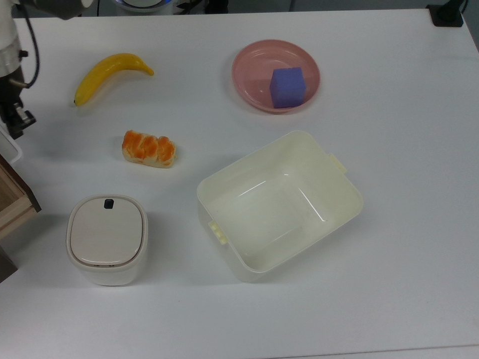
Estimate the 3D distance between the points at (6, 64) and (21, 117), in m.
0.11
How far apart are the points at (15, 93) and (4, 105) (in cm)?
4.0
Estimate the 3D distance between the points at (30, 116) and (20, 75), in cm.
7.2
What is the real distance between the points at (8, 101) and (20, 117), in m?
0.04
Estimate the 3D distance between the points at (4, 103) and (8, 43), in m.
0.13
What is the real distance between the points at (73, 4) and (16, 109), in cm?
20.4
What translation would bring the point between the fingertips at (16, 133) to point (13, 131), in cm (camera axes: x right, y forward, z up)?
0.2, -2.1, 0.1
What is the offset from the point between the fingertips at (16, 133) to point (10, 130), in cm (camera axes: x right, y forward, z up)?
-0.2, -2.4, 0.3
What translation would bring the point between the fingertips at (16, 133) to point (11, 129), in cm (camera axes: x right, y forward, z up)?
0.1, -2.9, 0.4
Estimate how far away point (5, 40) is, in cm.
60.1
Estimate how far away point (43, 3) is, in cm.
60.1
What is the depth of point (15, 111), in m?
0.71
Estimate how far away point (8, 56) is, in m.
0.62
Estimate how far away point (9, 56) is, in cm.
62.1
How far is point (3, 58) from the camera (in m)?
0.61
